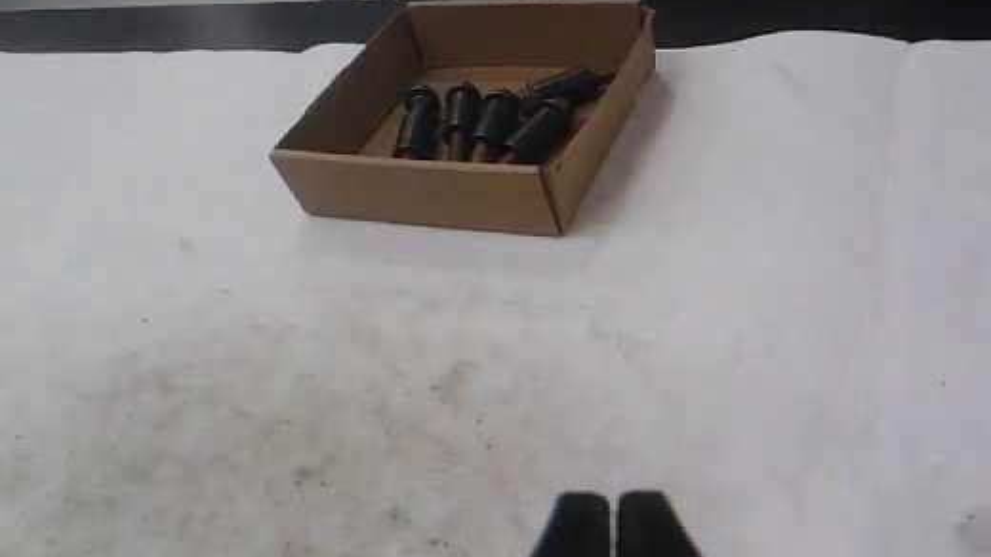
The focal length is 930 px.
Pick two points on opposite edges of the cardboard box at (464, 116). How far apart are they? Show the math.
Real span: about 17.0 cm
Endpoints: (303, 116), (627, 116)
Span in the image = 627 - 303 = 324 px
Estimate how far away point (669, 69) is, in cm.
52.2
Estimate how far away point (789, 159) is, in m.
0.446
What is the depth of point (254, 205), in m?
0.500
